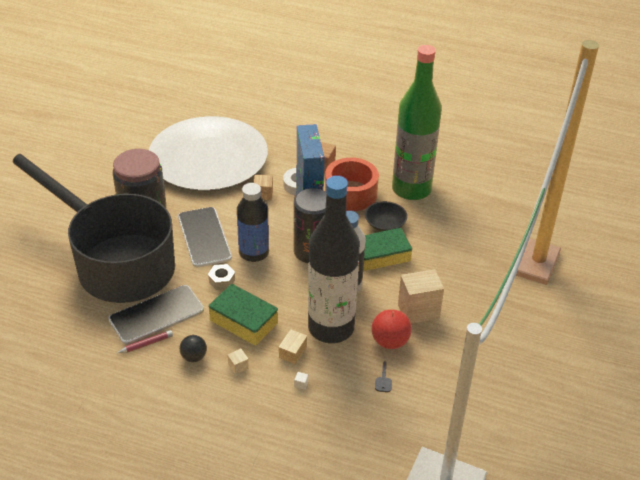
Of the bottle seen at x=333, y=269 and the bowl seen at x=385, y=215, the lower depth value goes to the bottle.
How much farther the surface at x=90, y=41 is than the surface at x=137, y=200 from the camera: 0.53 m.
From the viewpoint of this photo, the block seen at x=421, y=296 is 1.54 m away.
